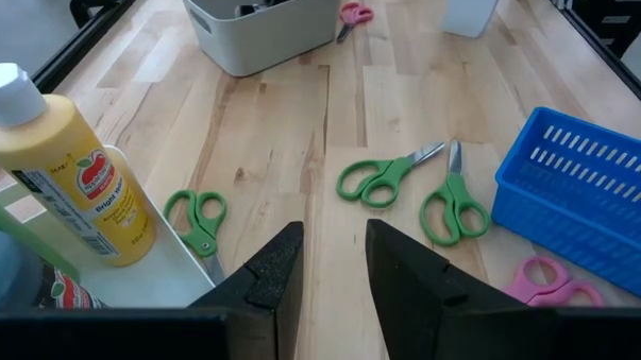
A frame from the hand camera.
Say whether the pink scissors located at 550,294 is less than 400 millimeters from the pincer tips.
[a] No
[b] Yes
[b]

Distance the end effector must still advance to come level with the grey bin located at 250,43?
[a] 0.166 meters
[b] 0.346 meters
[b]

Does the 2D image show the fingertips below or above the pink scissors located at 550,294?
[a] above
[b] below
[a]

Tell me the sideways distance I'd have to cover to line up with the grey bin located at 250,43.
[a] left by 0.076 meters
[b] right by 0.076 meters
[a]

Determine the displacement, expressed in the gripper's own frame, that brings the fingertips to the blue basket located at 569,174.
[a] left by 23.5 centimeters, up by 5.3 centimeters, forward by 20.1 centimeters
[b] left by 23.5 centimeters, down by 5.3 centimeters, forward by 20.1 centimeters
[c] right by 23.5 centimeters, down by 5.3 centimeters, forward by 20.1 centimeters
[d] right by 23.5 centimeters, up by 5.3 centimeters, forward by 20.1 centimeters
[c]

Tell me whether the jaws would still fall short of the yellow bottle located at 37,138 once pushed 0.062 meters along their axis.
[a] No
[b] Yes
[b]

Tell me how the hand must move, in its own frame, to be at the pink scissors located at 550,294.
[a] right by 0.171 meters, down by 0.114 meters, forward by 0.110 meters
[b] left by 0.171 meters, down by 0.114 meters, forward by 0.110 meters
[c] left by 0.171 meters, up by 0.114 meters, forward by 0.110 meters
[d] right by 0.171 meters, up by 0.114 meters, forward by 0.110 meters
[a]

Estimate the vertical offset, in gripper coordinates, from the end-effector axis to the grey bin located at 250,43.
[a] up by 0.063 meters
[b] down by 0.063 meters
[a]

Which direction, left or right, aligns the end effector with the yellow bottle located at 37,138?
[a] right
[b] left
[b]

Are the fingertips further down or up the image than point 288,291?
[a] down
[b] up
[b]

